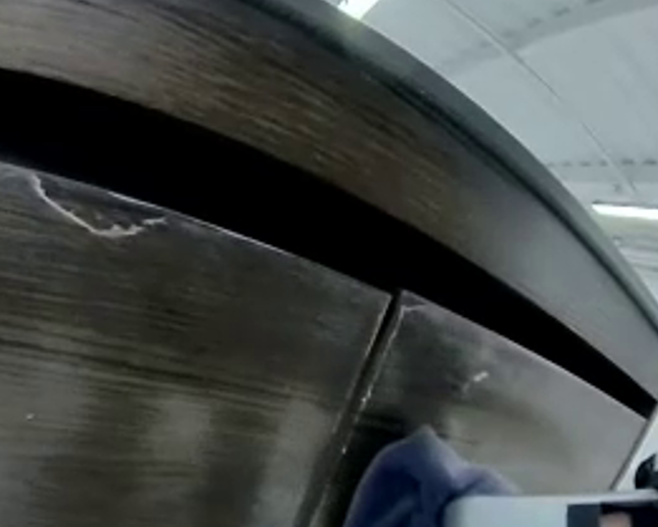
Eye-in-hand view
pixel of the cloth:
[404, 508]
